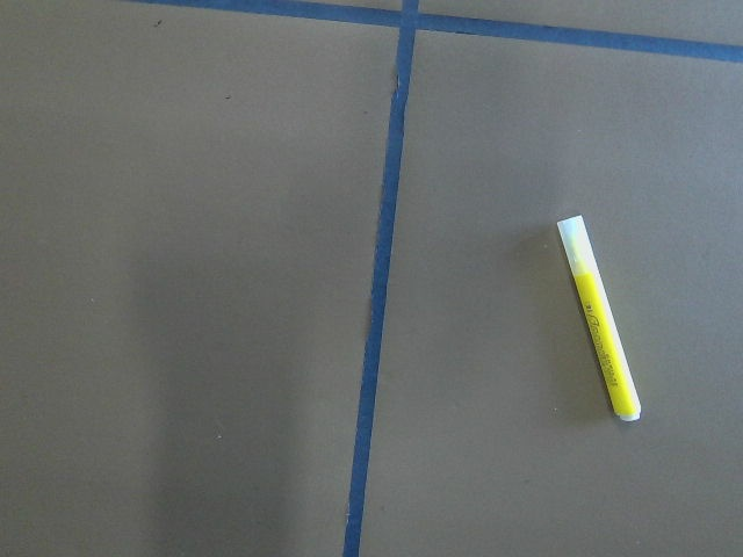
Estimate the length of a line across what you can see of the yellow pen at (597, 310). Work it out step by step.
Real size ≈ 13.1 cm
Edge pixels: (569, 218), (631, 420)
Apparent size = √((631 − 569)² + (420 − 218)²) = 211 px
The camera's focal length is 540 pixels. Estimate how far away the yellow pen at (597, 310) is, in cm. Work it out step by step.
Depth = focal length × real size / apparent size = 540 × 13.1 / 211 = 33.5 cm
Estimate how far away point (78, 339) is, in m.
0.346
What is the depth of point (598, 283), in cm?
33.2
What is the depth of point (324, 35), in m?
0.340
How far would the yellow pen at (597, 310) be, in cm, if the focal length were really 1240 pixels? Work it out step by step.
Depth = focal length × real size / apparent size = 1240 × 13.1 / 211 = 77.0 cm
